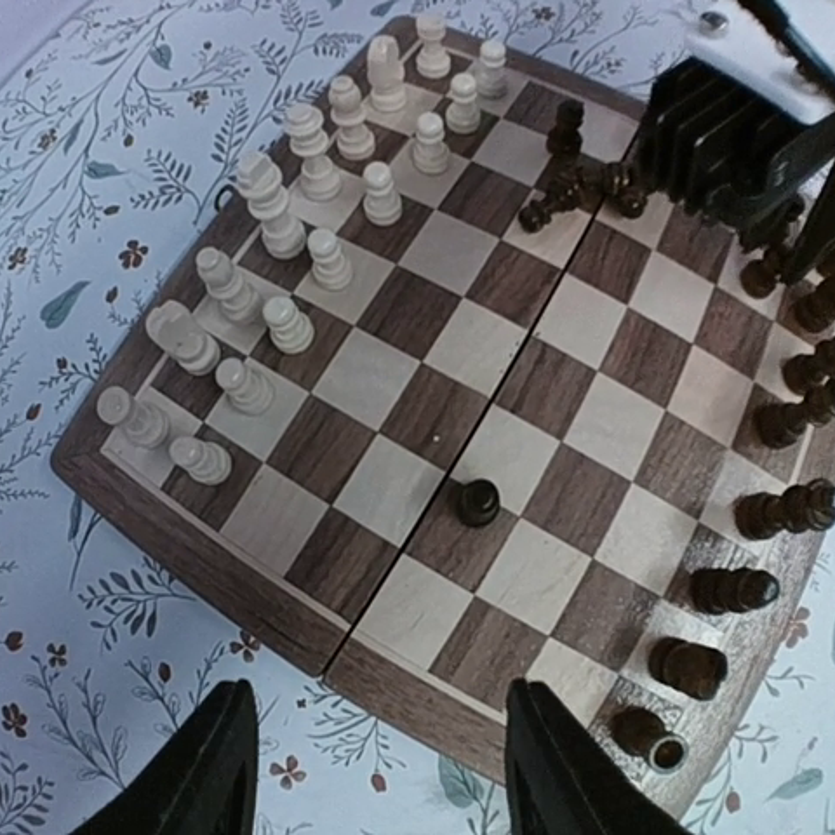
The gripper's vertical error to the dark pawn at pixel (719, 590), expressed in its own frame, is 3.9cm down.
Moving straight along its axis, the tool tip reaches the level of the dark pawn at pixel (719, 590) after 6.4cm.
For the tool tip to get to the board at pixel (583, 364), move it 7.4cm right, 1.2cm up and 13.4cm forward.
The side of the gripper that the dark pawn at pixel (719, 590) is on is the right.
